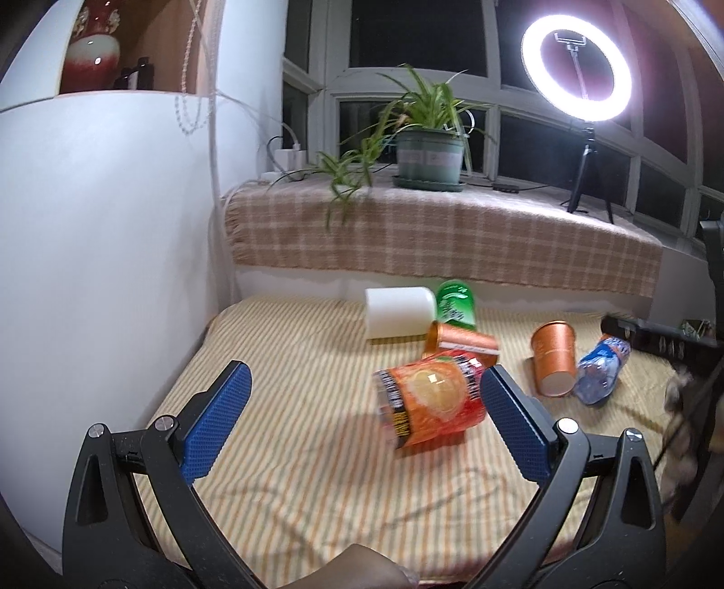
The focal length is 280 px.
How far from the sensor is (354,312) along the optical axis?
0.457m

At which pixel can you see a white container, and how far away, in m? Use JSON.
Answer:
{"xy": [398, 313], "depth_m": 0.366}

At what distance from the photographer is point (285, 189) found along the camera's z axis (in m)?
0.464

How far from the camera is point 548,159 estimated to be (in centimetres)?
93.2

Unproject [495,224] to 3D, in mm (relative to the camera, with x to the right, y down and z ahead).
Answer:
(207, -99, 391)

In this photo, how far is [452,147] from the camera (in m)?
0.441

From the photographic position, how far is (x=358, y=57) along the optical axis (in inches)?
33.81

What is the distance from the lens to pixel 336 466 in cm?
22.0

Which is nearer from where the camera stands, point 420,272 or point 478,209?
point 478,209

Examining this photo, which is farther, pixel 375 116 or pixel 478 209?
pixel 375 116

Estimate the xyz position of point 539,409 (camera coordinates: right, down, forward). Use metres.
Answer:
(0.057, 0.039, 0.070)

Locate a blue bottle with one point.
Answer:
(602, 376)

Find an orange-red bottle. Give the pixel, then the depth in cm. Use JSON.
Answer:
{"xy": [428, 401], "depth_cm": 21.3}

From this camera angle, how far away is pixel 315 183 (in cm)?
51.7

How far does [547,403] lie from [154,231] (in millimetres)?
569

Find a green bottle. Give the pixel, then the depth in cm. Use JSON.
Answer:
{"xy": [456, 304], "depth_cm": 37.3}

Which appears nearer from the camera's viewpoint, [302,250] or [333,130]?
[302,250]

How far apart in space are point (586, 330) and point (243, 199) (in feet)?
2.176

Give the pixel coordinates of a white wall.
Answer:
(104, 227)

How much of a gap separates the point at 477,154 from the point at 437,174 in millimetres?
725

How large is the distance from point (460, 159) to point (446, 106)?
0.363ft

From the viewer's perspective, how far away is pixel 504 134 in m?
0.921

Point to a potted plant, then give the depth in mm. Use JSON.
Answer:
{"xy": [430, 154], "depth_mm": 446}
